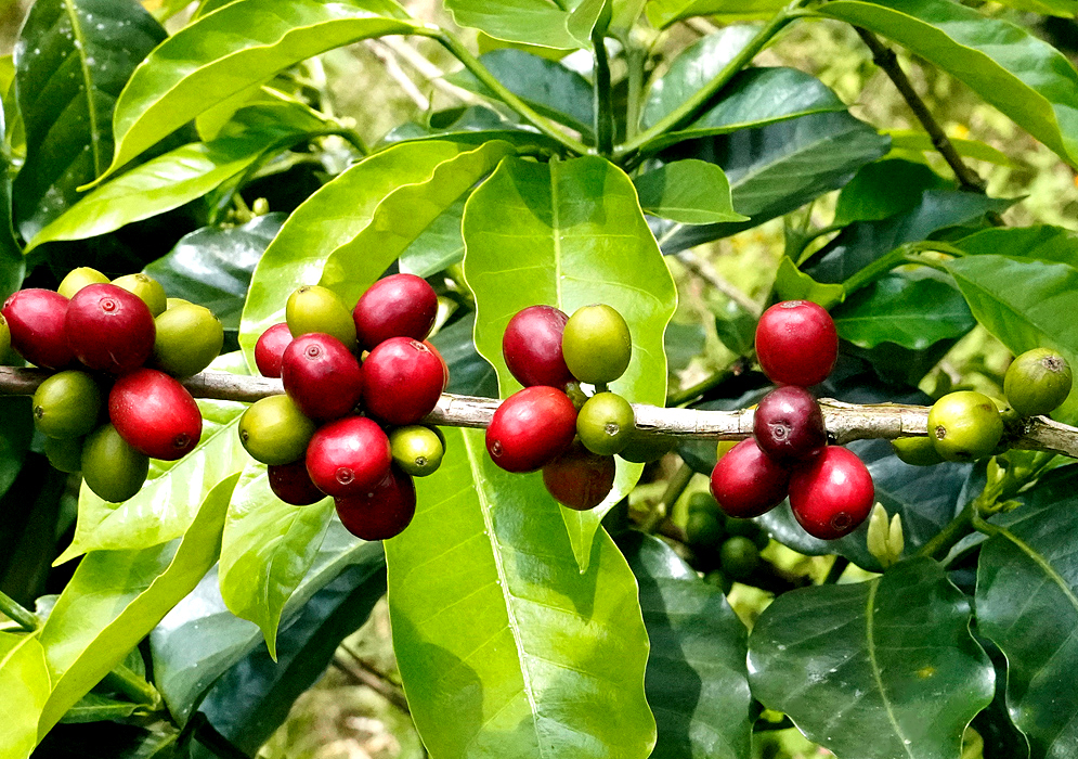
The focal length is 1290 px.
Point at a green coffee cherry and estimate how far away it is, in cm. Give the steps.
Location: (597, 344)
Opposite edges: (594, 306), (600, 384)
Size in the image = sqrt((600 - 594)^2 + (384 - 306)^2) = 78 px
True size ≈ 1.3 cm
Distance = focal length * true size / size in the image = 1290 * 1.3 / 78 = 21.5 cm
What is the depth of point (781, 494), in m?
0.223
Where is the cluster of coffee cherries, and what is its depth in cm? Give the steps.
Location: (350, 402)
Opposite edges: (343, 524), (372, 285)
Size in the image = sqrt((372 - 343)^2 + (524 - 285)^2) = 241 px
True size ≈ 4.1 cm
Distance = focal length * true size / size in the image = 1290 * 4.1 / 241 = 21.9 cm
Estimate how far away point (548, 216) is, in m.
0.309
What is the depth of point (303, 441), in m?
0.220
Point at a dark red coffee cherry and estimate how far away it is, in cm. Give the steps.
Location: (832, 493)
Opposite edges: (813, 536), (852, 451)
Size in the image = sqrt((852 - 813)^2 + (536 - 451)^2) = 94 px
True size ≈ 1.5 cm
Distance = focal length * true size / size in the image = 1290 * 1.5 / 94 = 20.6 cm
